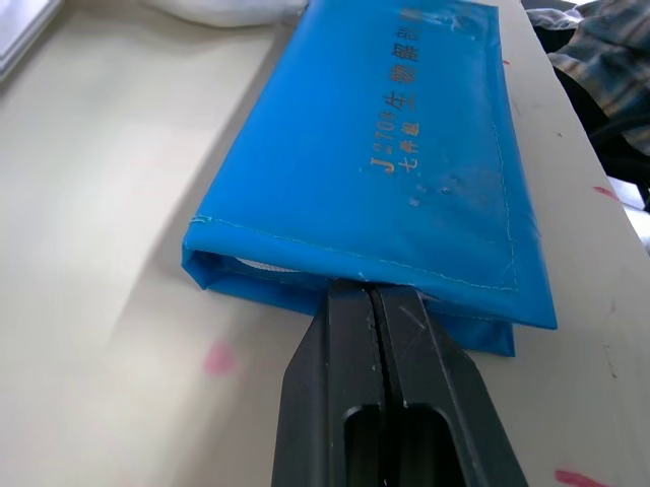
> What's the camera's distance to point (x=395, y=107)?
From the viewpoint of this photo, point (x=395, y=107) is 125 mm away.
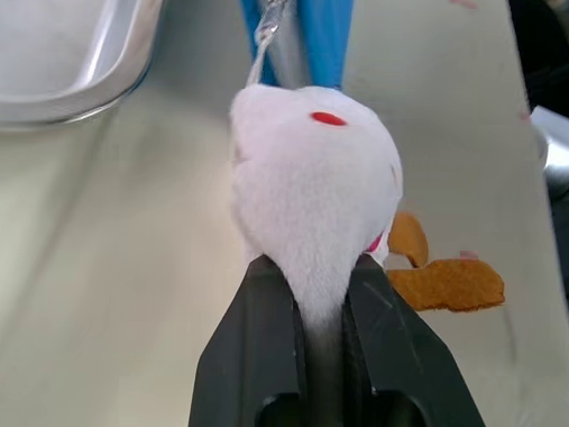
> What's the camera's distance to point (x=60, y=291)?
From the viewpoint of this photo, point (x=60, y=291) is 141 mm away.
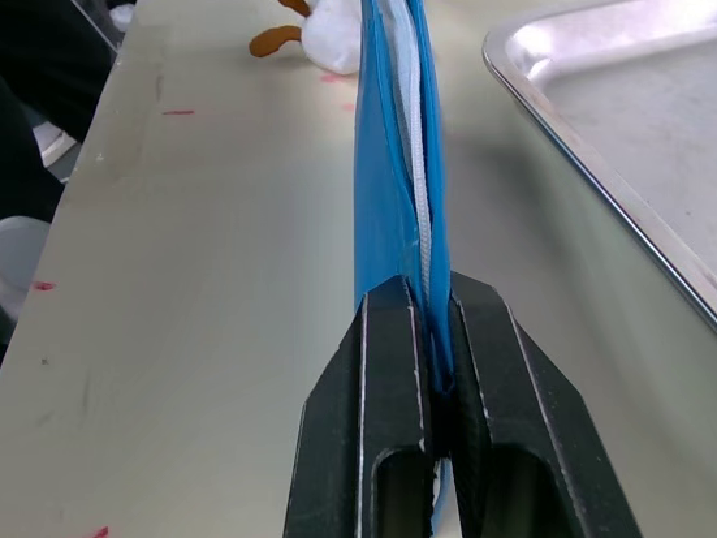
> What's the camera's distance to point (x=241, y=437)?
From the viewpoint of this photo, point (x=241, y=437) is 149 mm away.
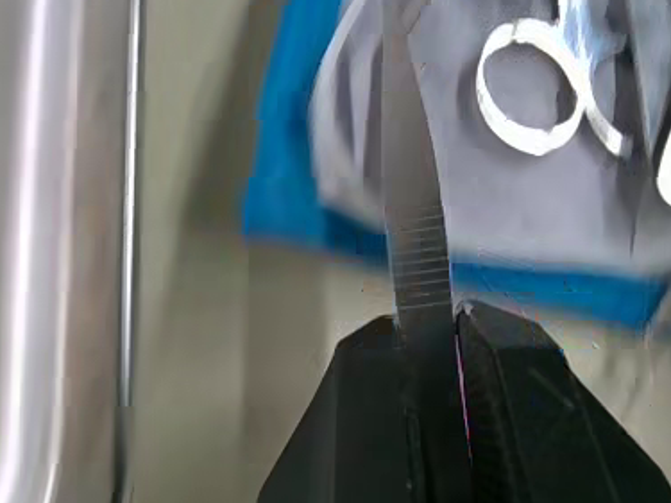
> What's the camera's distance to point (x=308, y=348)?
From the viewpoint of this photo, point (x=308, y=348) is 133 mm away.
